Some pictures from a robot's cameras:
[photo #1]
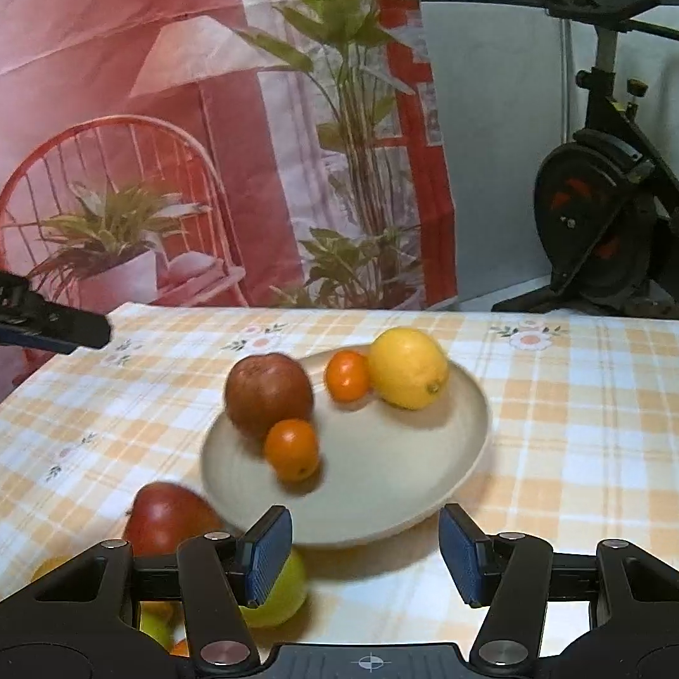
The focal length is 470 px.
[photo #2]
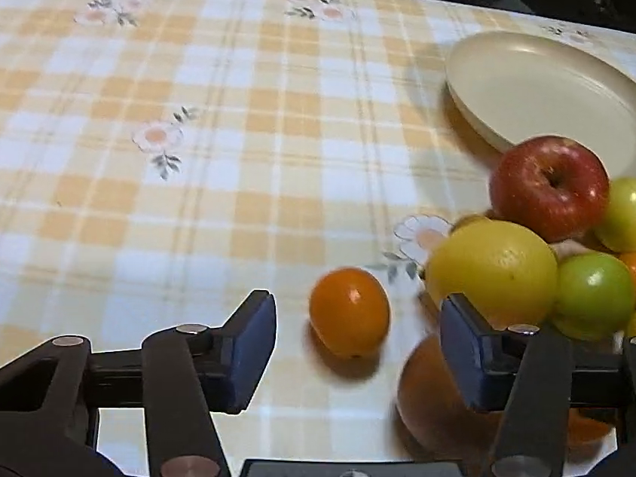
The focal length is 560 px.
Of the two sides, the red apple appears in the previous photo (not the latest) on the left.
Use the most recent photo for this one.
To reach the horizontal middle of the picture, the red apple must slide left.
